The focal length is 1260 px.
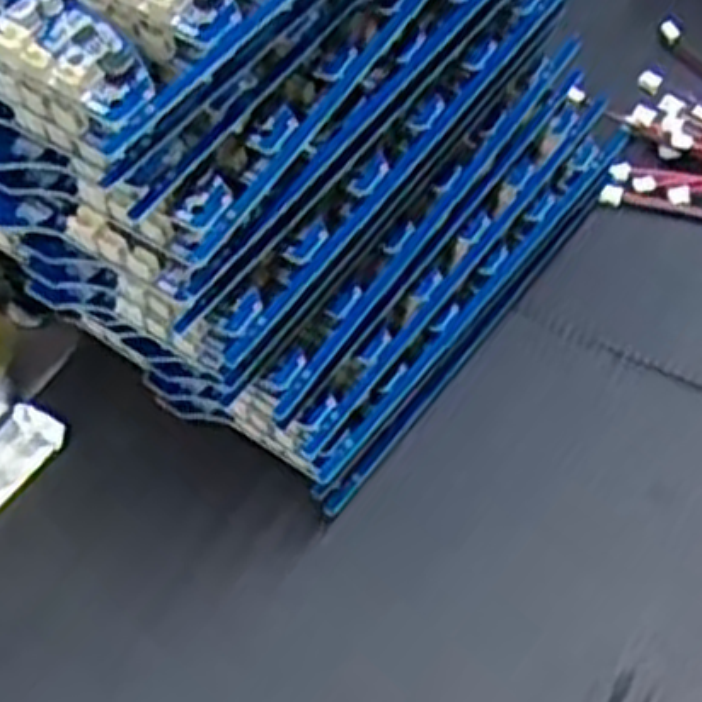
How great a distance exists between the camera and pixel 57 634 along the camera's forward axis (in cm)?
35.7

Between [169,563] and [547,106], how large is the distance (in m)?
0.180

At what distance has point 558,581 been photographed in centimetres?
34.7

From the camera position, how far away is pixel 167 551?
0.364 metres

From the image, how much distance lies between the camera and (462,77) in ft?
1.124

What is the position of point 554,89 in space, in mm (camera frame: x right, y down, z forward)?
(63, -82, 389)

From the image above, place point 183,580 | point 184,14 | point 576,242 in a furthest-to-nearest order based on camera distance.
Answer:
point 576,242
point 183,580
point 184,14

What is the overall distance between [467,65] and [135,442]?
0.486 feet

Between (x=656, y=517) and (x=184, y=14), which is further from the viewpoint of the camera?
(x=656, y=517)

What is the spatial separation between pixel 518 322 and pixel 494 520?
70 millimetres

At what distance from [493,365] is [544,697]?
105 millimetres

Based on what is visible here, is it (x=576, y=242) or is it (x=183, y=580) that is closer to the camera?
(x=183, y=580)

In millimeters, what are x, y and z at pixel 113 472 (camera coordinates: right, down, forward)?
(-71, 36, 377)

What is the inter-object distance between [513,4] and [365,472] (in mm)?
140

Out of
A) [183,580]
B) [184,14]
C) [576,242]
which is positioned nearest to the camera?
[184,14]

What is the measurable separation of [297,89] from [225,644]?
0.496ft

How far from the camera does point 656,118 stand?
0.430 m

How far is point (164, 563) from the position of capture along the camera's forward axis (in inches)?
14.26

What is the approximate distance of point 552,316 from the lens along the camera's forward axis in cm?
40.0

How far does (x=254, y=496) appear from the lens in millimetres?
367

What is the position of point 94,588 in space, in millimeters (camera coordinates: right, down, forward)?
(-73, 68, 362)

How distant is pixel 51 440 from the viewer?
15.05 inches
